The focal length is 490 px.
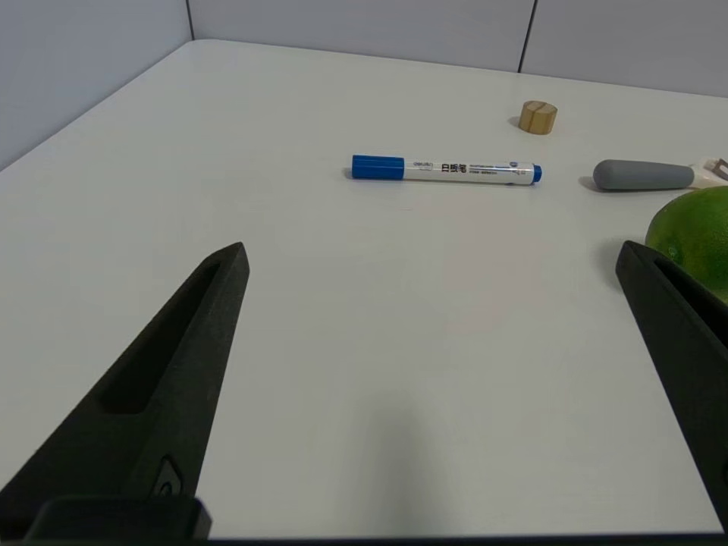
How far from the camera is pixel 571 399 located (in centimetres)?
22.0

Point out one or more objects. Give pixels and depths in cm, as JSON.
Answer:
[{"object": "peeler", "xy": [649, 175], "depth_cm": 36.1}]

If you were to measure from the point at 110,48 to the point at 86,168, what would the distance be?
167mm

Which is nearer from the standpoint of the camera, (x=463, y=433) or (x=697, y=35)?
(x=463, y=433)

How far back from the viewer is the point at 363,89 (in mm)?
511

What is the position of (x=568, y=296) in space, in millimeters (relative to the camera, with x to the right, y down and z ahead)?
(118, 14, 274)

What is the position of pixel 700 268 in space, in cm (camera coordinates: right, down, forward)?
(17.7, -0.3, 24.2)

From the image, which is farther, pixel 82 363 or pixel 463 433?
pixel 82 363

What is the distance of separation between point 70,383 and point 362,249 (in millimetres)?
162

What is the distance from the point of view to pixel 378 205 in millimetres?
341

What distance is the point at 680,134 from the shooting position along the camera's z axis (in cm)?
47.1

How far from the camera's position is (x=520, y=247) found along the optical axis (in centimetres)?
30.9

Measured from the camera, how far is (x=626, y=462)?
196 mm

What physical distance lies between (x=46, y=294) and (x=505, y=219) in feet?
0.90

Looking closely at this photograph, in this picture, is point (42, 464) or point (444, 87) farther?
point (444, 87)

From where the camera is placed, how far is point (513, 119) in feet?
1.55

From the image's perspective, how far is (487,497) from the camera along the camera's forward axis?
0.608ft

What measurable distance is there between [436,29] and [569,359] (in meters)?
0.47
